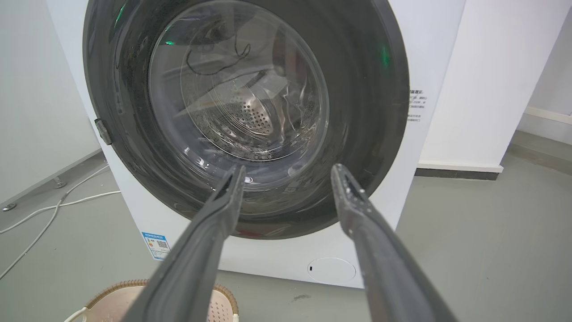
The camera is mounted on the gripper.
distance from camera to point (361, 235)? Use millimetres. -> 79 millimetres.
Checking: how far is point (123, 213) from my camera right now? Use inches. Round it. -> 35 inches.
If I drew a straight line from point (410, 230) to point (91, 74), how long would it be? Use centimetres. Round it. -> 94 centimetres.
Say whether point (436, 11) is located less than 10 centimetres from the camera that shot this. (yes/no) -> No.
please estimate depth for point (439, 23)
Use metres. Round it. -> 0.27 metres.
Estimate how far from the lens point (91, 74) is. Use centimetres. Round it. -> 34 centimetres.
